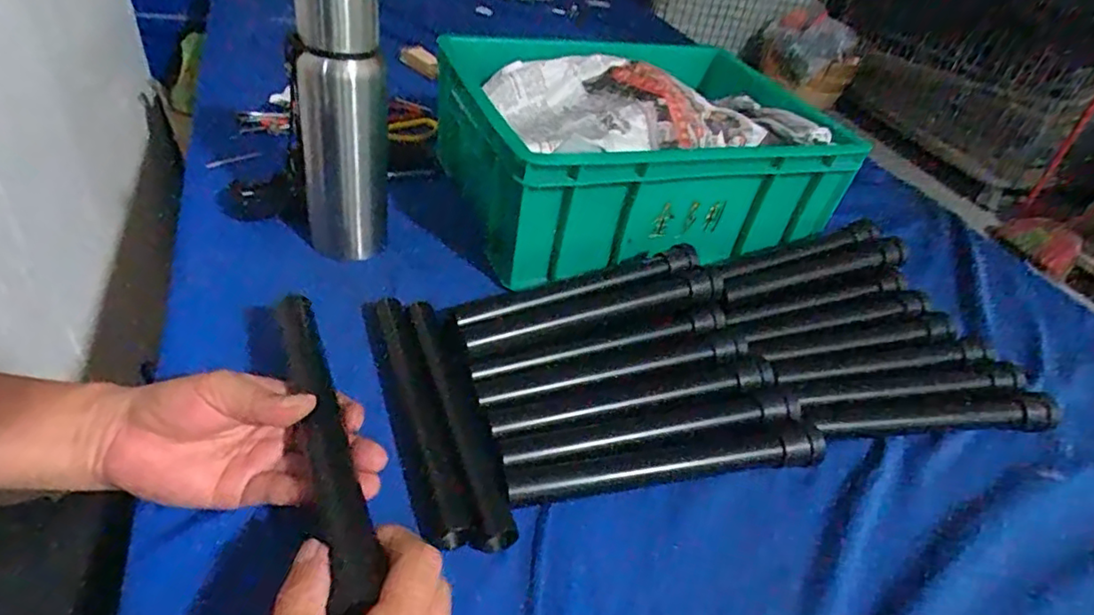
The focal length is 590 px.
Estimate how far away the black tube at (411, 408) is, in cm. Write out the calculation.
Opposite edges: (387, 298), (452, 549)
Actual span ~ 19.5 cm
Apparent span = sqrt((452 - 387)**2 + (549 - 298)**2) = 259 px
Distance = focal length * actual span / apparent span = 590 * 19.5 / 259 = 44.4 cm
